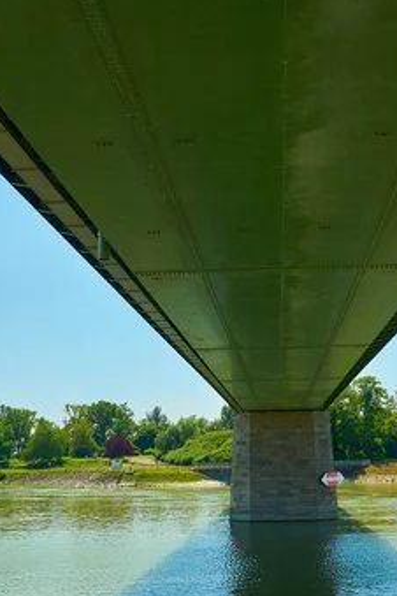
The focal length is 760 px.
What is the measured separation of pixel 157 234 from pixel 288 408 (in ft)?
109

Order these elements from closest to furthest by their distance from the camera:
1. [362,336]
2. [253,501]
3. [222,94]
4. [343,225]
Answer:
[222,94] < [343,225] < [362,336] < [253,501]

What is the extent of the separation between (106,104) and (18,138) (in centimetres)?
235

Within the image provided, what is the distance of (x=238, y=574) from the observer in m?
26.2

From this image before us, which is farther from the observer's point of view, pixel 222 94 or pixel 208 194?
pixel 208 194

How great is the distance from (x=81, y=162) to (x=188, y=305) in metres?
10.3

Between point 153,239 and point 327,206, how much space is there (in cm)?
418

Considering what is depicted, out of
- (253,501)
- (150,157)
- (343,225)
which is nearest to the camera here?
(150,157)

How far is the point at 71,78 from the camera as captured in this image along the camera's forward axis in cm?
1018

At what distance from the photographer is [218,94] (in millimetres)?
10466

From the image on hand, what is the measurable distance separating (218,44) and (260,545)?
2912cm

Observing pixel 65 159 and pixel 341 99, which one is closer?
pixel 341 99

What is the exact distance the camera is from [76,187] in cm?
1385

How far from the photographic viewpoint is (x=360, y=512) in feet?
174

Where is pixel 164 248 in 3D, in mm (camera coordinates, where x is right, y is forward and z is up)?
(-752, 17514, 1083)

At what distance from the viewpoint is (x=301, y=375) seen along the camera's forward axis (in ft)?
115

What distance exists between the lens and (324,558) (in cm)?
2941

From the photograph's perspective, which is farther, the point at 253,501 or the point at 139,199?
the point at 253,501

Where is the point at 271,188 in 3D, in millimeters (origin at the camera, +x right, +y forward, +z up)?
(1299, 13683, 1904)

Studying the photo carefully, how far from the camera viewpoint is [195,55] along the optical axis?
31.4 feet

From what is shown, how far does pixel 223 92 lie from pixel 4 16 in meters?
2.94

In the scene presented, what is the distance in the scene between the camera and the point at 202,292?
2120 centimetres

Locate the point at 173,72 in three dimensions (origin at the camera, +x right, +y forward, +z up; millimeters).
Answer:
(-299, 9941, 2783)
